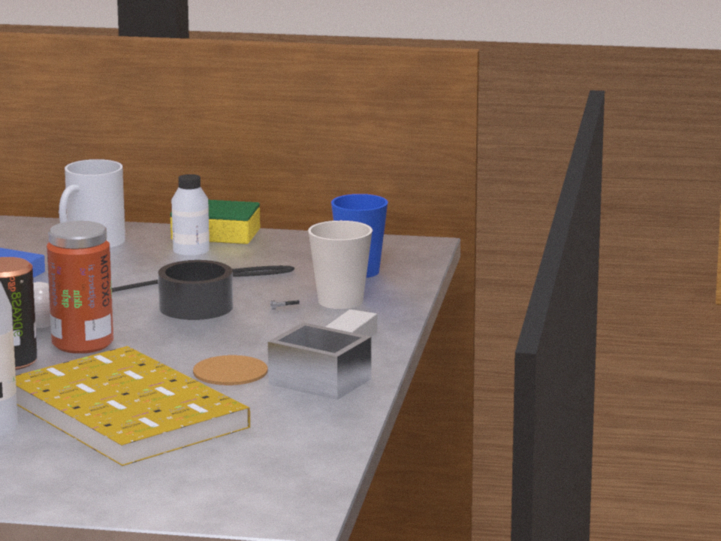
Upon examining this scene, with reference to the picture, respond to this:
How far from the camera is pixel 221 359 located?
2664 millimetres

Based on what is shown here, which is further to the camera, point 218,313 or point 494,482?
point 494,482

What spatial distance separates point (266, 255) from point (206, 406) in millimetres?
605

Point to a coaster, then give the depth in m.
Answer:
(230, 370), 2.631 m

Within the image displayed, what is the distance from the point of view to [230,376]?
8.565 feet

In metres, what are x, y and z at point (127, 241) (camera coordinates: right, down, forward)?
(-0.322, -0.040, 3.105)

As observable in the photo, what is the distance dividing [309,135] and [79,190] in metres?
0.352

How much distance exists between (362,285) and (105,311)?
0.347m

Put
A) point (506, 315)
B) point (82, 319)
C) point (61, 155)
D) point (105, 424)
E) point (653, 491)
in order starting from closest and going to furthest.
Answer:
1. point (105, 424)
2. point (82, 319)
3. point (61, 155)
4. point (653, 491)
5. point (506, 315)

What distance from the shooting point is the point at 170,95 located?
3214 millimetres

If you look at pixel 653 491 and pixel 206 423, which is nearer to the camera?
pixel 206 423

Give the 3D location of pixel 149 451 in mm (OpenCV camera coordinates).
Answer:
(-225, 193, 2398)

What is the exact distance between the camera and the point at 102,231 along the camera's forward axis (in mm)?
2668

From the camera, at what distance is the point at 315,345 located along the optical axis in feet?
8.639

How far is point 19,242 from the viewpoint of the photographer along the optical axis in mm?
3103

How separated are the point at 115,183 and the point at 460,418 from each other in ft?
2.076

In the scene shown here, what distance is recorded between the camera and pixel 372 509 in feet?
11.056

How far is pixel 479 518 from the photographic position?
12.483 ft

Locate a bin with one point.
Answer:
[320,361]
